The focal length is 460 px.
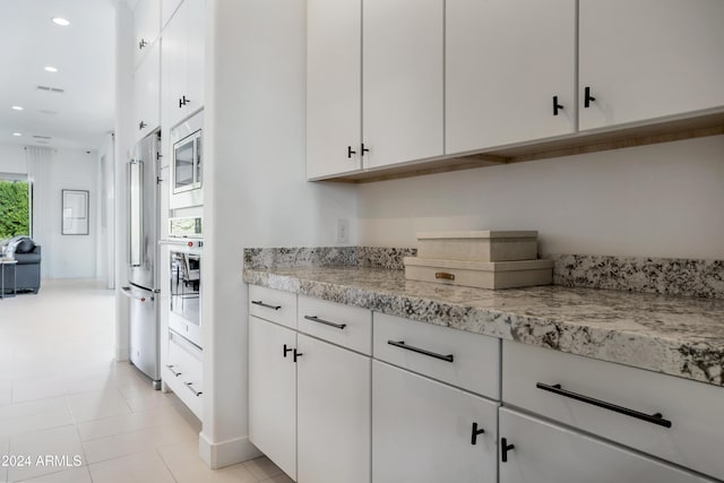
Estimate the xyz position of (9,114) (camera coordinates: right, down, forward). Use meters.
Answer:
(-5.72, -2.06, 7.53)

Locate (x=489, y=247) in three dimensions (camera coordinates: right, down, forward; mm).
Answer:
(405, 18, 1475)

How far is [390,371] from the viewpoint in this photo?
4.36 feet

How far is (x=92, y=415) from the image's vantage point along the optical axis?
2664 millimetres

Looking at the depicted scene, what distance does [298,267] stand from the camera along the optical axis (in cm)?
222

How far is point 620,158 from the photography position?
1441 millimetres

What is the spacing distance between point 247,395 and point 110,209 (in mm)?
8433

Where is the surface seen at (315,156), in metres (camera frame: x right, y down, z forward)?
(-0.23, -0.41, 2.27)

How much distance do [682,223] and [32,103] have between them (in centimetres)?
830

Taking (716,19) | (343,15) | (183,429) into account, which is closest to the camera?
(716,19)

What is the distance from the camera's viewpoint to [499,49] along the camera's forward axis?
4.72 ft

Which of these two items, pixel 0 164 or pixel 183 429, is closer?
pixel 183 429

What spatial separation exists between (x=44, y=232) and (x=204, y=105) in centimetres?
1016

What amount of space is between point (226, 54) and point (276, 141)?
0.43m

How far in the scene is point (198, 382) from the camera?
237 centimetres

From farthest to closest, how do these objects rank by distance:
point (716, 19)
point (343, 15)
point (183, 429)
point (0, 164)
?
point (0, 164)
point (183, 429)
point (343, 15)
point (716, 19)

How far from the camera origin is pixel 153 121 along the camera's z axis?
10.4ft

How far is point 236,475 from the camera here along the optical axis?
201 centimetres

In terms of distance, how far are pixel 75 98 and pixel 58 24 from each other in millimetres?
2648

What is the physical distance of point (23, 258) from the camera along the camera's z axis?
778 cm

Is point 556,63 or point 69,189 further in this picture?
point 69,189

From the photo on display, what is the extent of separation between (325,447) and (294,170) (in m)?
1.28

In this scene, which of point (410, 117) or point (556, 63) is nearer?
point (556, 63)
